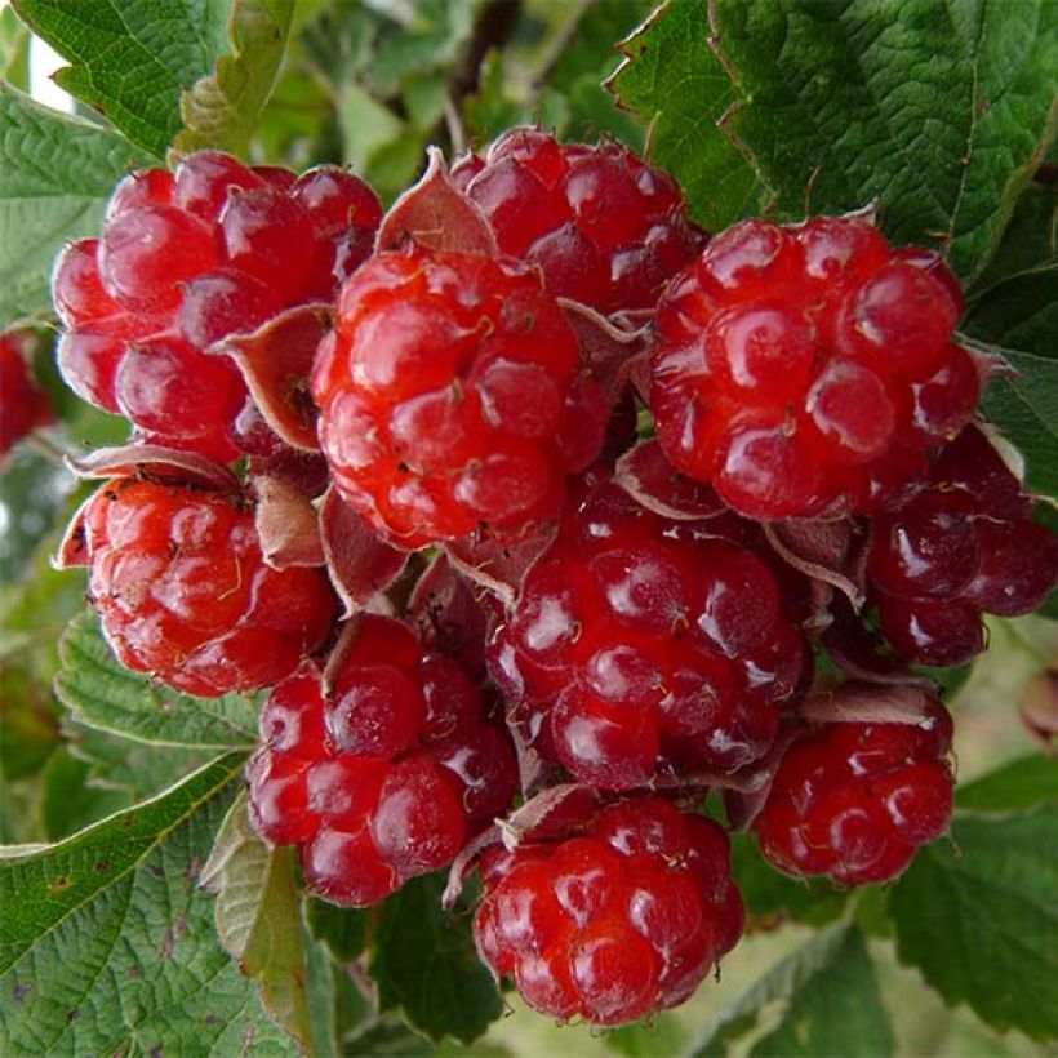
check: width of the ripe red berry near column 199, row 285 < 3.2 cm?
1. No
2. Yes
2
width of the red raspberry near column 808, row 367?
1.3 cm.
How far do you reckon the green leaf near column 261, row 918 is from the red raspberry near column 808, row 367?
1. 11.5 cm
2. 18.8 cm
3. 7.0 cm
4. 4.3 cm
4
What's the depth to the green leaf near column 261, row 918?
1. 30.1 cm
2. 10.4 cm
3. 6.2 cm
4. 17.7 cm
2
